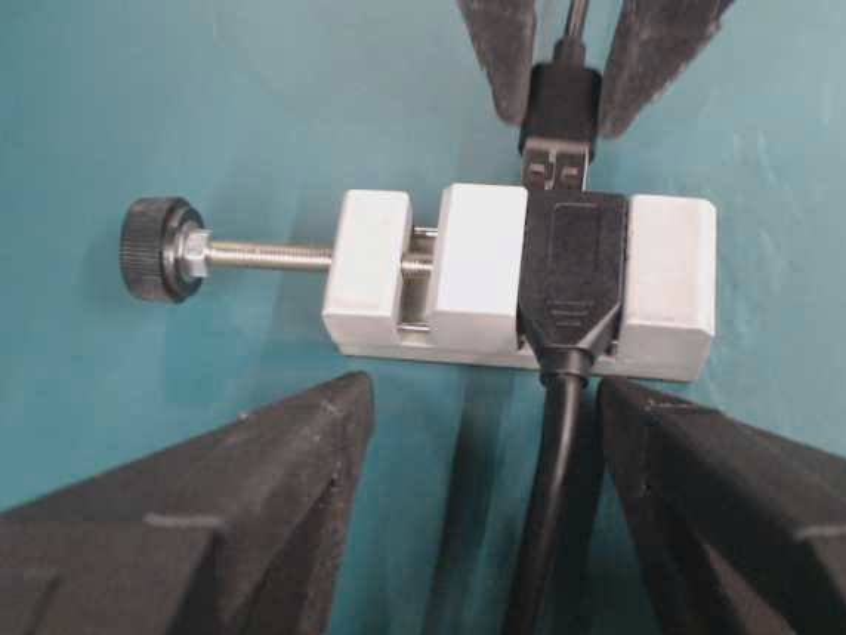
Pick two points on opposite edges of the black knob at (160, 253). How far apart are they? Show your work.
Actual size ≈ 1.9 cm
Edges: (158, 301), (163, 196)
Size in pixels = √((163 - 158)² + (301 - 196)²) = 105 px
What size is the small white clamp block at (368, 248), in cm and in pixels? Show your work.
Actual size ≈ 2.8 cm
Edges: (359, 344), (375, 191)
Size in pixels = √((375 - 359)² + (344 - 191)²) = 154 px
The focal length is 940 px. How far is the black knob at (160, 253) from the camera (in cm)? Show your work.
Depth = focal length · actual size / size in pixels = 940 · 1.9 / 105 = 17.0 cm
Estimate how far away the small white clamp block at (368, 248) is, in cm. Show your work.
Depth = focal length · actual size / size in pixels = 940 · 2.8 / 154 = 17.1 cm
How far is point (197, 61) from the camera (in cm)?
21.4
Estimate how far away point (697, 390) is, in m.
0.176
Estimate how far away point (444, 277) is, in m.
0.161
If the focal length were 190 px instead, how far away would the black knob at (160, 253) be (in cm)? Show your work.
Depth = focal length · actual size / size in pixels = 190 · 1.9 / 105 = 3.4 cm
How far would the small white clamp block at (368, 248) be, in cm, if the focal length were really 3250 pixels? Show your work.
Depth = focal length · actual size / size in pixels = 3250 · 2.8 / 154 = 59.1 cm
